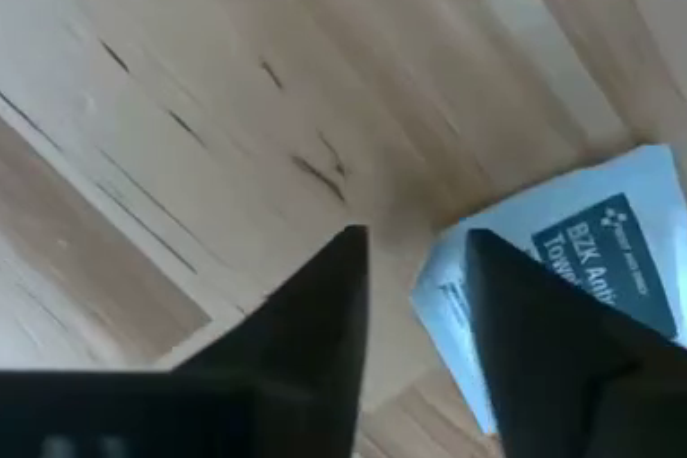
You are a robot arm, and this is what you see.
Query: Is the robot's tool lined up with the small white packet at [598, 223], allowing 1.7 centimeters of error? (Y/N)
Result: N
